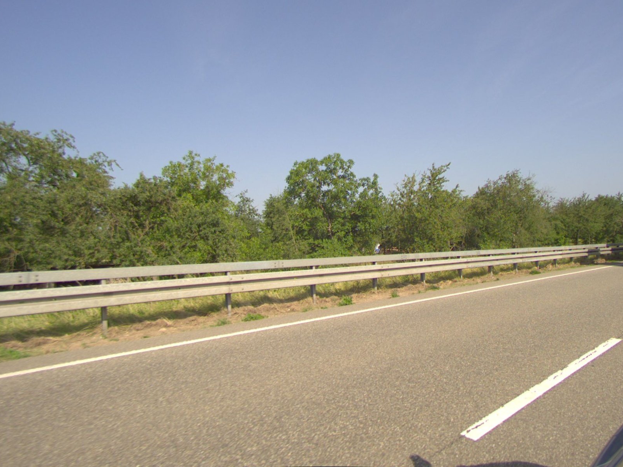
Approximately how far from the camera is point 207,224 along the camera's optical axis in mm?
22097

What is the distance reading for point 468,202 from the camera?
48323 millimetres

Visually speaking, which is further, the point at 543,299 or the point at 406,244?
the point at 406,244

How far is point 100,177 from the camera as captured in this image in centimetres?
2658

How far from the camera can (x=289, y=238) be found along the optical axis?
36420 mm

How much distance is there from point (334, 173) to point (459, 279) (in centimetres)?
3120

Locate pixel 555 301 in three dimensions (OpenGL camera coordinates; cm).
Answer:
(524, -139, -807)

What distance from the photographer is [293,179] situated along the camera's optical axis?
128 ft

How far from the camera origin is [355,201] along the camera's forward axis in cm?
4064

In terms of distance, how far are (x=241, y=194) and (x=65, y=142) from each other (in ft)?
74.6

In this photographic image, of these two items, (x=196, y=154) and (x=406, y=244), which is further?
(x=406, y=244)

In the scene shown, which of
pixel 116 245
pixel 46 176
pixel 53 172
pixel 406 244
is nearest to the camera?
pixel 116 245

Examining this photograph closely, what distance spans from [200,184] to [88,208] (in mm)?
13339

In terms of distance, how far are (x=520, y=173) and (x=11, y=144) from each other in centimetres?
5414

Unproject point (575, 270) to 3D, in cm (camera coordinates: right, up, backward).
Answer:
(1013, -137, -1440)

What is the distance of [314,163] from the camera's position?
141 ft

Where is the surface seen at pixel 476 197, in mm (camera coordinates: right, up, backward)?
(21880, 4558, -50353)

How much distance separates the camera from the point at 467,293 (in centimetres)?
909

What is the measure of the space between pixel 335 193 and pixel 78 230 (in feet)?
78.1

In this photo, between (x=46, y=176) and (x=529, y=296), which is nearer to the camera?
(x=529, y=296)

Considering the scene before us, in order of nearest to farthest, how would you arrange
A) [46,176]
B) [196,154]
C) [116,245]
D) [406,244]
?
[116,245] < [46,176] < [196,154] < [406,244]

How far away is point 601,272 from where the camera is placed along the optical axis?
13.9m

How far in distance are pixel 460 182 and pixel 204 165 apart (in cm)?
3586
